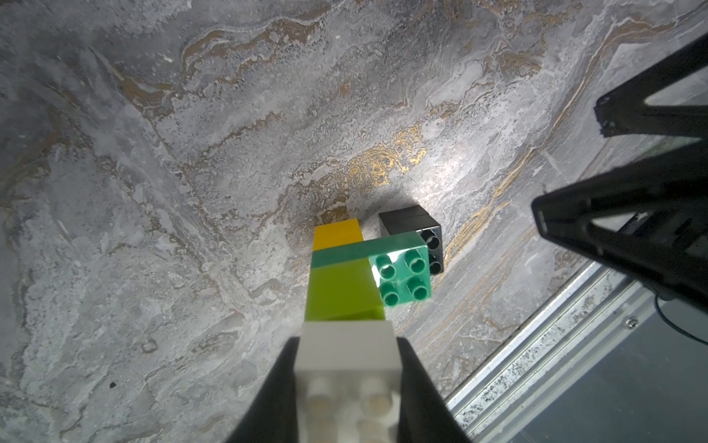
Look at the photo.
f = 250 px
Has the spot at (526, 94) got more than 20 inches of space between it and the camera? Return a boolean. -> False
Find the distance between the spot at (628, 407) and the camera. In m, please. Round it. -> 0.29
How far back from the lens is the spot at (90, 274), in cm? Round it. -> 18
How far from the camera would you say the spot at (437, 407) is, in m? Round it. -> 0.07
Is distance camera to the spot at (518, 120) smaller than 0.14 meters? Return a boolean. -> False
